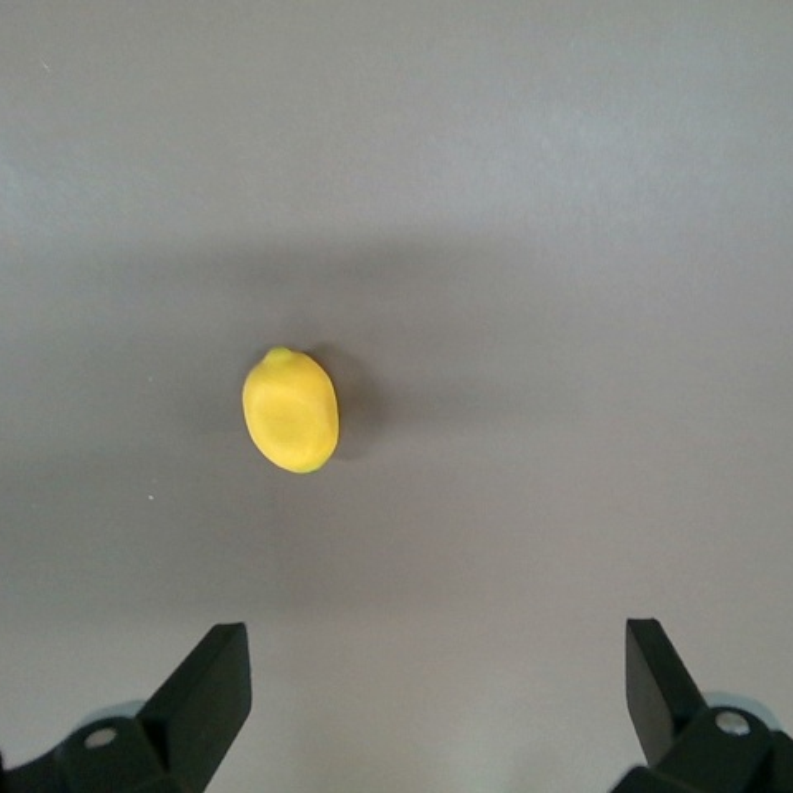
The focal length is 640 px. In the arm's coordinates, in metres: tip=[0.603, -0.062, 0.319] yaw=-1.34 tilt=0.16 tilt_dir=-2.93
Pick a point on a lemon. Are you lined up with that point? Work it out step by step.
Lemon: at (286, 397)
Where the gripper would land: (462, 362)
Offset right in the image ≈ -0.117 m
Offset up in the image ≈ -0.011 m
Image right, in the arm's axes = (cos(yaw), sin(yaw)) = (cos(-1.34), sin(-1.34)) = (0.229, -0.973)
Image up, in the arm's axes = (-sin(yaw), cos(yaw)) = (0.973, 0.229)
Move = offset right × image right + offset up × image up = -0.117 × (0.229, -0.973) + (-0.011) × (0.973, 0.229) = (-0.037, 0.111) m
New position = tip + move = (0.603, -0.062) + (-0.037, 0.111) = (0.566, 0.049) m
Distance to move = √((-0.037)² + 0.111²) = 0.117 m
Lined up (within 0.02 m)? 0.117 ≥ 0.02, so no
